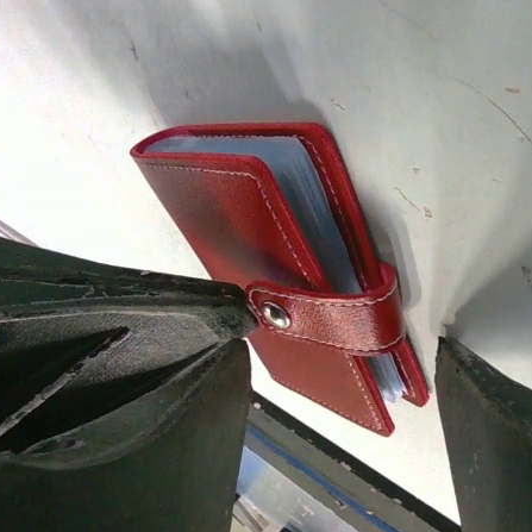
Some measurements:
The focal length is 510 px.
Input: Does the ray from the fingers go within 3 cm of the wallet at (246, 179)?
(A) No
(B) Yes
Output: A
